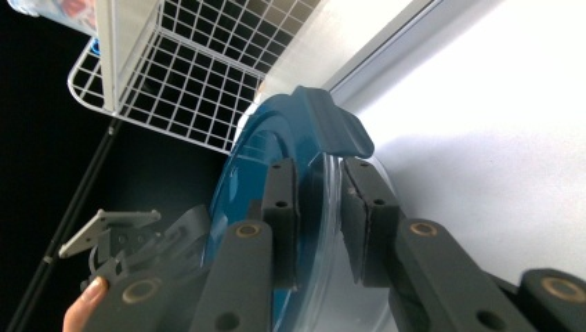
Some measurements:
What is the distance between the camera and the point at [336, 162]?
3.8 inches.
how far is it the point at [451, 137] to the point at [336, 162]
3.0 inches.
Could you estimate how far the point at [55, 237] is from the camera?
42.8 inches.
is the camera less than 4 inches away from the point at [104, 237]
Reply YES or NO.
NO.
Can you see whether the point at [451, 137] or the point at [54, 46] is farther from the camera?
The point at [54, 46].
Where along the depth axis is the point at [535, 252], counting from the camera?
3.8 inches.
Say the depth of the point at [61, 282].
41.0 inches.
Give me the direct distance from the point at [61, 282] to the point at [54, 46].
38.7 inches.
